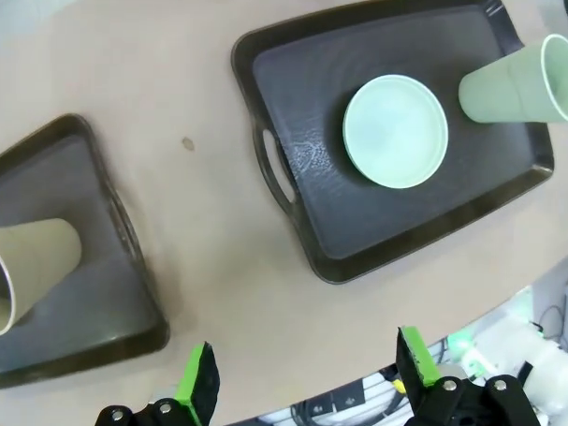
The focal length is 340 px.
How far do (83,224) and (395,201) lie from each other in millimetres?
370

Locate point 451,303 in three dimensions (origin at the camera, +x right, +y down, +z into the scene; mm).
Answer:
(259, 139, 469)

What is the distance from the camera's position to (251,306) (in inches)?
15.53

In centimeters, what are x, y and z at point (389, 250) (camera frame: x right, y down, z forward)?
(12.9, 4.5, 39.8)

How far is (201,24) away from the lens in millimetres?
331

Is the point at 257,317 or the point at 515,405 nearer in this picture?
the point at 515,405

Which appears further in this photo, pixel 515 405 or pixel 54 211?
pixel 54 211

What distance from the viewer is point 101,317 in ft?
1.146

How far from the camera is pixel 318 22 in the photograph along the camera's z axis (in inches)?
13.69

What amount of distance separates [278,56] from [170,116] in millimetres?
135

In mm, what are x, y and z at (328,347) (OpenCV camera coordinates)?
(60, 181, 429)

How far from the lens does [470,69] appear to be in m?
0.409

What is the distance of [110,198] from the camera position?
336mm

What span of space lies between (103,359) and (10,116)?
31.3cm

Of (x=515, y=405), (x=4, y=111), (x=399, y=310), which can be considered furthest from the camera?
(x=399, y=310)

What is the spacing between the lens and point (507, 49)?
1.314 feet

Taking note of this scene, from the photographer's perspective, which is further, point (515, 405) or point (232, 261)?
point (232, 261)

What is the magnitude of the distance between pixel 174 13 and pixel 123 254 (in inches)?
10.89

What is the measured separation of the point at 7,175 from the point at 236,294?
0.314 m

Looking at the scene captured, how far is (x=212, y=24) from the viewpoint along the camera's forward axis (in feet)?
1.094

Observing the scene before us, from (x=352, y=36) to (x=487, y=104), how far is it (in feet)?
0.593

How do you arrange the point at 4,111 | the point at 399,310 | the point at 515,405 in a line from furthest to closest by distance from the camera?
the point at 399,310 > the point at 4,111 > the point at 515,405

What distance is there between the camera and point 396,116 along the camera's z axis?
1.197 ft
